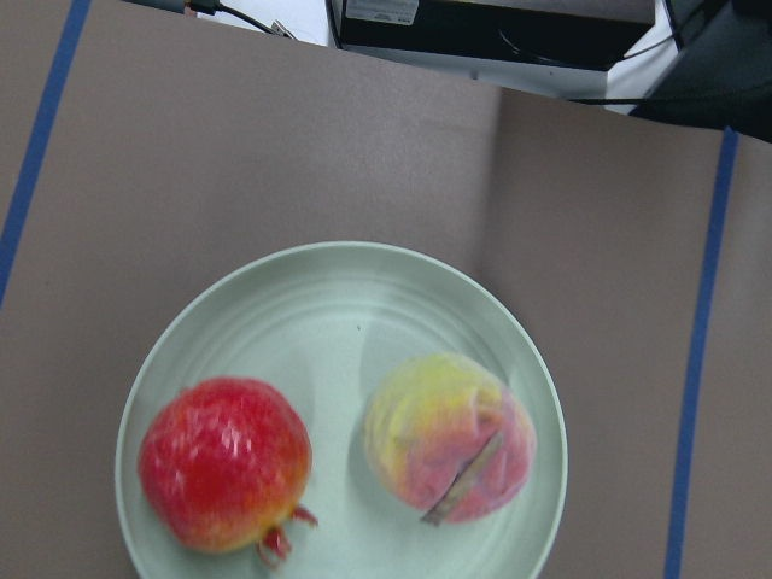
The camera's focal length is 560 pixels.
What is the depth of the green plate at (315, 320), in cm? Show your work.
Real span ~ 22.4 cm
Opposite edges: (124, 410), (560, 410)
Span in pixels = 560 - 124 = 436 px
Distance = focal length * real span / span in pixels = 560 * 22.4 / 436 = 28.8 cm
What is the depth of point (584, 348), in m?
0.334
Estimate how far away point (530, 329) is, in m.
0.331
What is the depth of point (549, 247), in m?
0.339
